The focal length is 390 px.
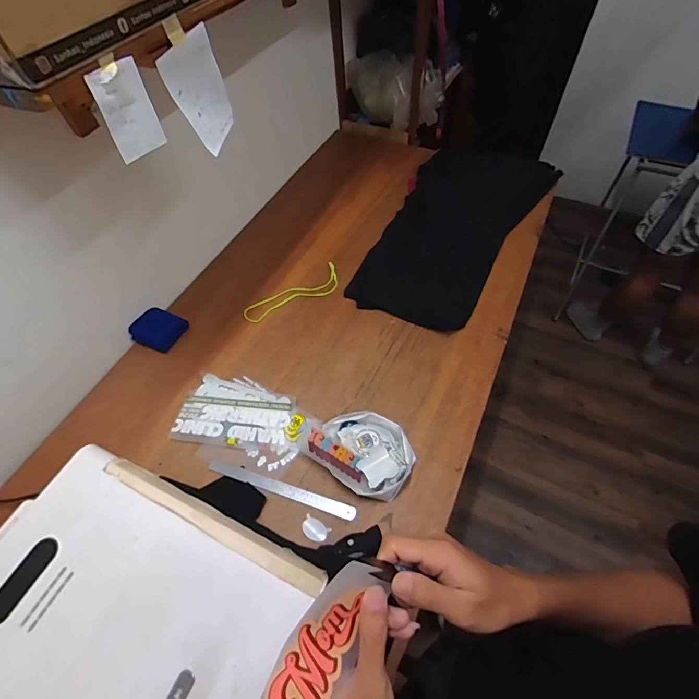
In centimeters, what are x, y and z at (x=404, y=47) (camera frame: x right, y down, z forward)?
(20.9, -115.6, 147.8)

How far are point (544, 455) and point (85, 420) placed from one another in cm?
165.5

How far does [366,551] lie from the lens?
0.71 m

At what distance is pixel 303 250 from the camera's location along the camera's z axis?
1260 millimetres

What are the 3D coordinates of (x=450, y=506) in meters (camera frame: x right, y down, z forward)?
(0.209, 0.325, 0.800)

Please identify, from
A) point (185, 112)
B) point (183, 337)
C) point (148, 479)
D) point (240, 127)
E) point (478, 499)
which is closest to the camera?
point (185, 112)

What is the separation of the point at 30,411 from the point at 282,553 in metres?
0.70

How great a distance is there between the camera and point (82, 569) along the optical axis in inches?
23.62

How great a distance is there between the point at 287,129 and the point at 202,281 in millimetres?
750

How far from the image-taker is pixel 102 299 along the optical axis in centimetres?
97.9

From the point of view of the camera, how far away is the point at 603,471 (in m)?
1.60

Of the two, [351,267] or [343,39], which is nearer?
[351,267]

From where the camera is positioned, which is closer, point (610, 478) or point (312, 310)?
point (312, 310)

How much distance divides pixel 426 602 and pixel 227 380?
30.72 inches

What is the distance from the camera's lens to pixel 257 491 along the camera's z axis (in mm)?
820

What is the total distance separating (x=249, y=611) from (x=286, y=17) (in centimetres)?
157.8

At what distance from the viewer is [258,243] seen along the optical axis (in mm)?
1287

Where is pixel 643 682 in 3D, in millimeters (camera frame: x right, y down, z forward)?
(311, 353, 409)

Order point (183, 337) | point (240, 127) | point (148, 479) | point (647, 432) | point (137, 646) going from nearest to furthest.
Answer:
point (137, 646) → point (148, 479) → point (183, 337) → point (240, 127) → point (647, 432)

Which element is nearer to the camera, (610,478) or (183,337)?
(183,337)

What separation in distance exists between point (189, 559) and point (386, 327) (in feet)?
2.25

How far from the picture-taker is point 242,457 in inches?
33.94

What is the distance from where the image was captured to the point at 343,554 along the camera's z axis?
2.317 ft
